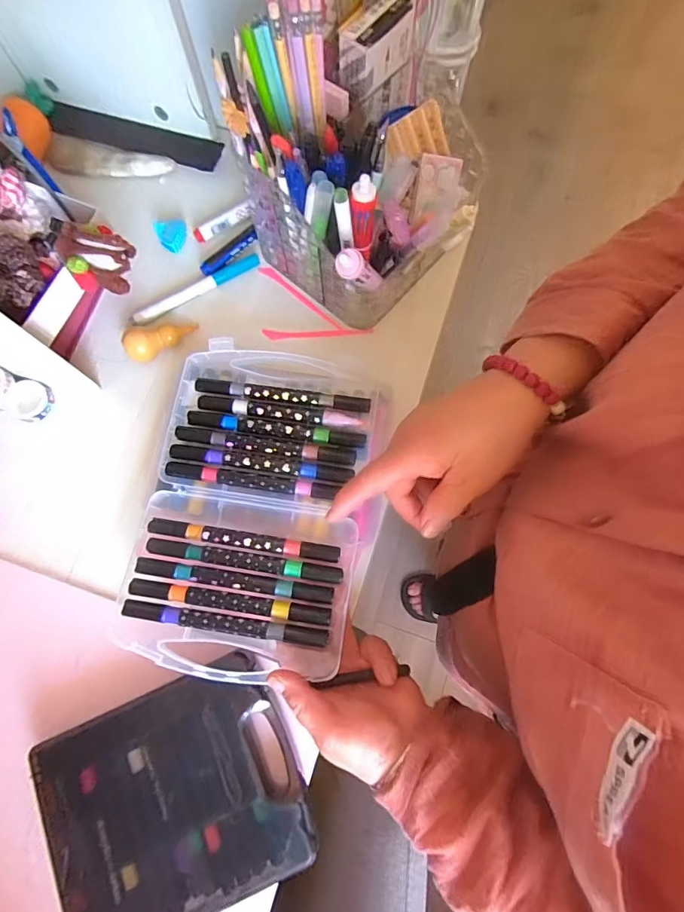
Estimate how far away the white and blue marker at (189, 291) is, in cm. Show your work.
Opposite edges: (131, 323), (259, 258)
Physical size across the view ≈ 13.9 cm
Size in the image = √((259 - 131)² + (323 - 258)²) = 144 px
Focal length ≈ 450 px
Distance = focal length × physical size / size in the image = 450 × 13.9 / 144 = 43.4 cm
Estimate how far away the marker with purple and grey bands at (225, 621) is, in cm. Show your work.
Opposite edges: (122, 608), (328, 641)
Physical size across the view ≈ 15.1 cm
Size in the image = √((328 - 122)² + (641 - 608)²) = 209 px
Distance = focal length × physical size / size in the image = 450 × 15.1 / 209 = 32.5 cm
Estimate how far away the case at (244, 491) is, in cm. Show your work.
Opposite edges: (307, 356), (216, 680)
Physical size across the view ≈ 26.5 cm
Size in the image = √((307 - 216)² + (680 - 356)²) = 337 px
Distance = focal length × physical size / size in the image = 450 × 26.5 / 337 = 35.4 cm
